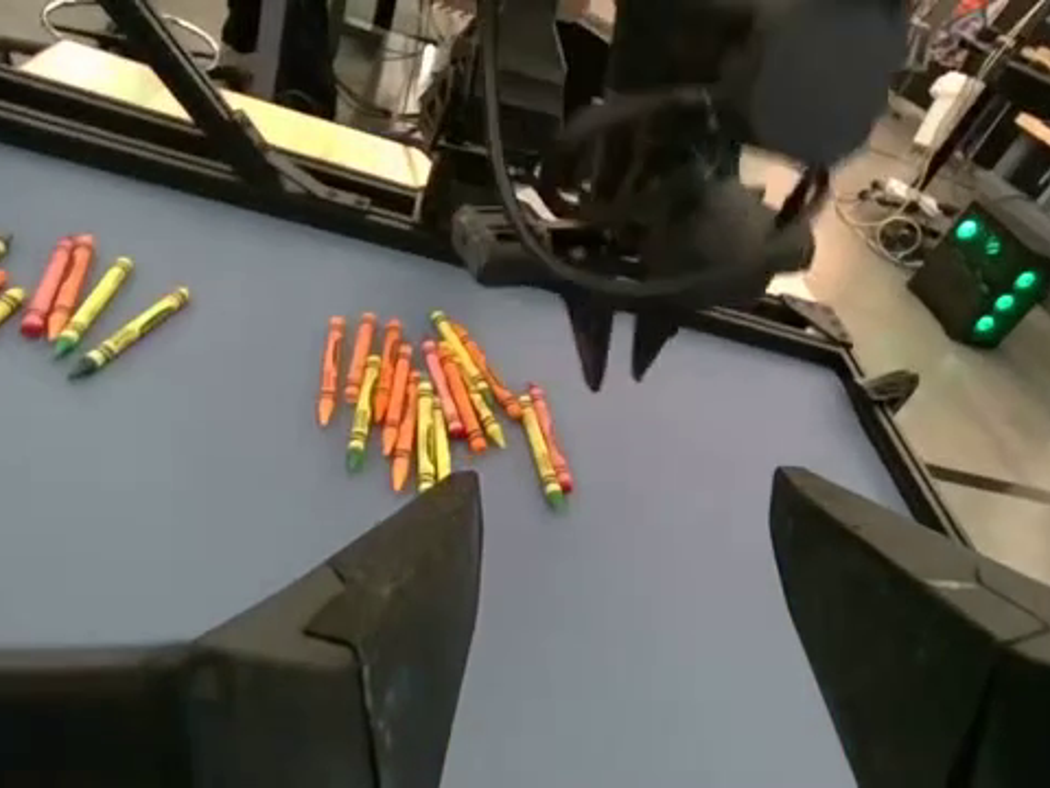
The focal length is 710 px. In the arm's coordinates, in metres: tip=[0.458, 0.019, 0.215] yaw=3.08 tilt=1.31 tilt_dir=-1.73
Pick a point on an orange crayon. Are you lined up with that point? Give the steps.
Orange crayon: at (368, 318)
Going straight down, the gripper lands: below the picture
Gap right in the picture ≈ -0.069 m
Gap up in the picture ≈ 0.320 m
Picture right, in the arm's axes = (cos(yaw), sin(yaw)) = (cos(3.08), sin(3.08)) = (-0.998, 0.062)
Picture up, in the arm's axes = (-sin(yaw), cos(yaw)) = (-0.062, -0.998)
Move = gap right × picture right + gap up × picture up = -0.069 × (-0.998, 0.062) + 0.320 × (-0.062, -0.998) = (0.049, -0.324) m
Goal = tip + move = (0.458, 0.019) + (0.049, -0.324) = (0.507, -0.305) m
Length of the move = √(0.049² + (-0.324)²) = 0.328 m
Lined up (within 0.02 m)? 0.328 ≥ 0.02, so no
